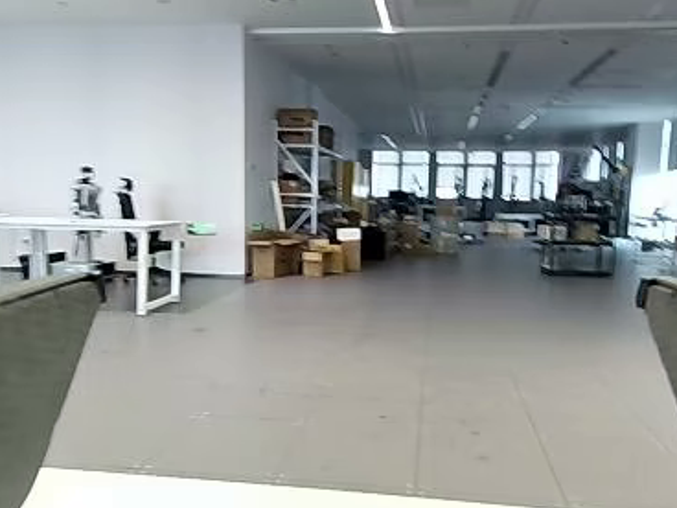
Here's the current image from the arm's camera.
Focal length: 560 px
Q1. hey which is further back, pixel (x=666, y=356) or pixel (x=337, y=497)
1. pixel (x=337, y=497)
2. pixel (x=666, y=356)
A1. 1.

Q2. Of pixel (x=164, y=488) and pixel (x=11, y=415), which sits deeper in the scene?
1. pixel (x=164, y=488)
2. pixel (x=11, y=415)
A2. 1.

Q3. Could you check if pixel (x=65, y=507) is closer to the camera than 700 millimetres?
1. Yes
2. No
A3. 1.

